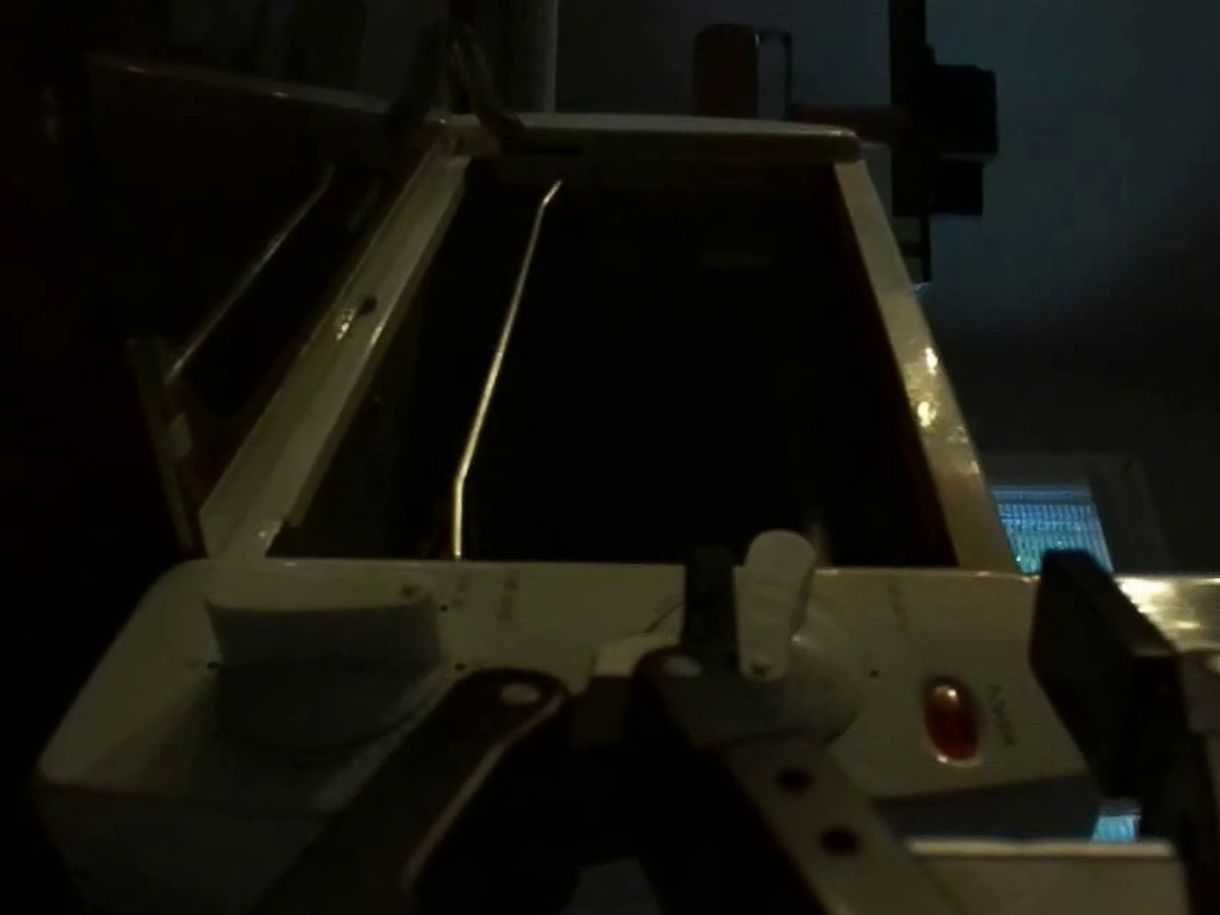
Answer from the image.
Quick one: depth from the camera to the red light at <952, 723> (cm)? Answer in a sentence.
The red light at <952, 723> sits 18.2 centimetres from the camera.
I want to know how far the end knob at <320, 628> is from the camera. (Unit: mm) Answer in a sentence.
The distance between the lens and the end knob at <320, 628> is 177 millimetres.
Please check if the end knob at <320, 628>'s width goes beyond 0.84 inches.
Yes.
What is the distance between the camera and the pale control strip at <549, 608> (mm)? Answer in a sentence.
Relative to the camera, the pale control strip at <549, 608> sits at a depth of 201 millimetres.
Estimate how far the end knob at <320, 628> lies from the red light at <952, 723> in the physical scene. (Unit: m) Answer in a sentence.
Between the red light at <952, 723> and the end knob at <320, 628>, the distance is 0.109 metres.
